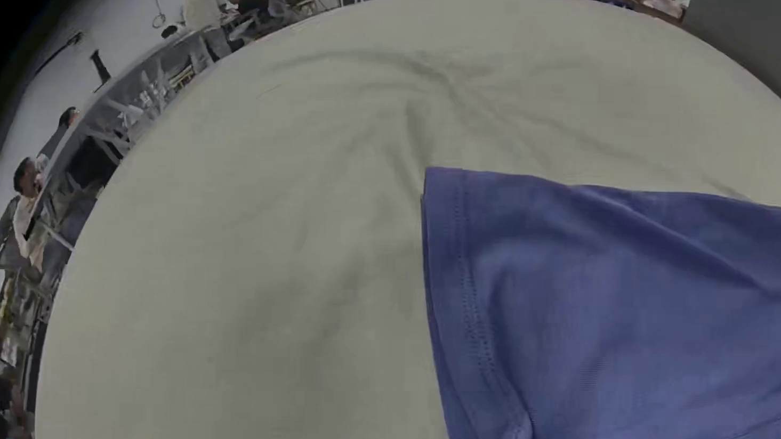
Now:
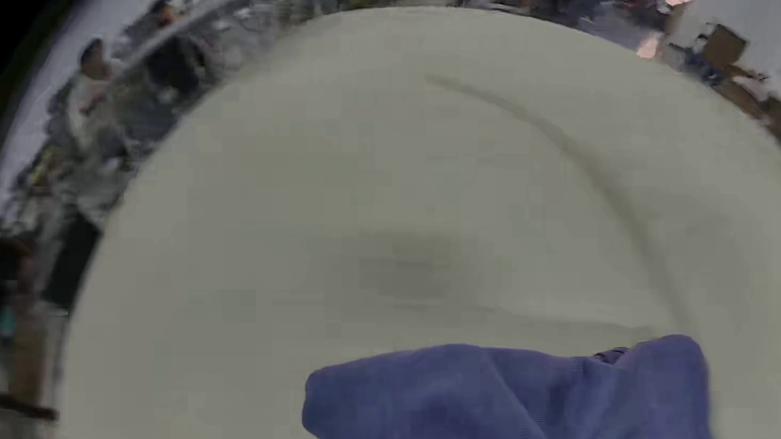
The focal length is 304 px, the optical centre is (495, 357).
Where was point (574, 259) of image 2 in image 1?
[347, 134]
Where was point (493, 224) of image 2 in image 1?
[266, 149]
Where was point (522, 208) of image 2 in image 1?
[300, 123]
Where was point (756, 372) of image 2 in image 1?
[693, 184]
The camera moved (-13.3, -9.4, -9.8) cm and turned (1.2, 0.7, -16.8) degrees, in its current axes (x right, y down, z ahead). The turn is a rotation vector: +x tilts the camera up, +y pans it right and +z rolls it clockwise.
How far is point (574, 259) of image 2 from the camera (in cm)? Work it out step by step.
Match in image 1: (347, 134)
Lens distortion: too large to triangulate
Depth ≈ 26.8 cm
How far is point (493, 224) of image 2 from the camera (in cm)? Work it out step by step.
Match in image 1: (266, 149)
Lens distortion: too large to triangulate
Depth ≈ 26.6 cm
